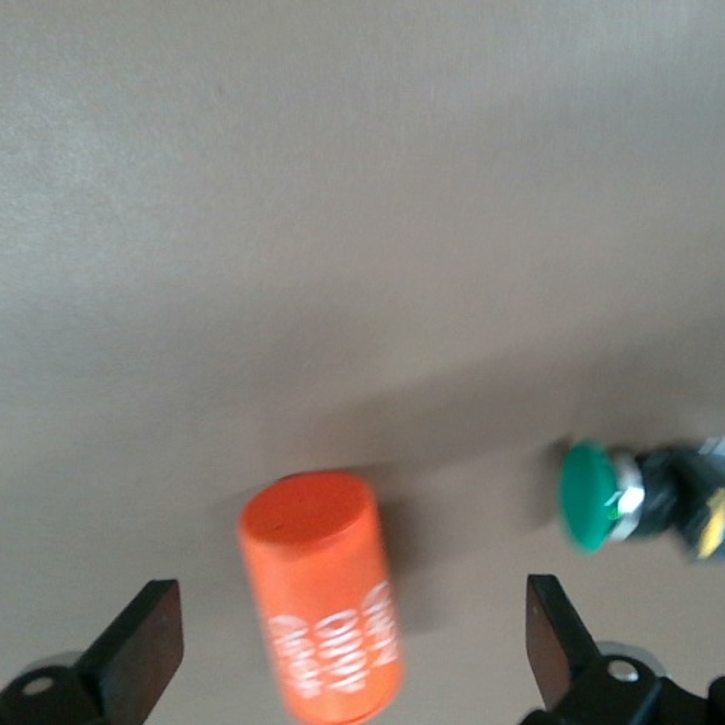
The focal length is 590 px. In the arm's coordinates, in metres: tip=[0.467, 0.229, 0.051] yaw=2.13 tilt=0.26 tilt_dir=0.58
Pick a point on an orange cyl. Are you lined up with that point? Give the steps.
Orange cyl: at (310, 539)
Spot straight below the gripper: (361, 531)
Error right in the image ≈ -0.016 m
Error up in the image ≈ 0.001 m
Image right, in the arm's axes = (cos(yaw), sin(yaw)) = (cos(2.13), sin(2.13)) = (-0.531, 0.848)
Image up, in the arm's axes = (-sin(yaw), cos(yaw)) = (-0.848, -0.531)
Move = error right · image right + error up · image up = -0.016 · (-0.531, 0.848) + 0.001 · (-0.848, -0.531) = (0.008, -0.014) m
New position = tip + move = (0.467, 0.229) + (0.008, -0.014) = (0.475, 0.215) m
Distance to move = √(0.008² + (-0.014)²) = 0.016 m
Lined up (within 0.02 m)? 0.016 < 0.02, so yes
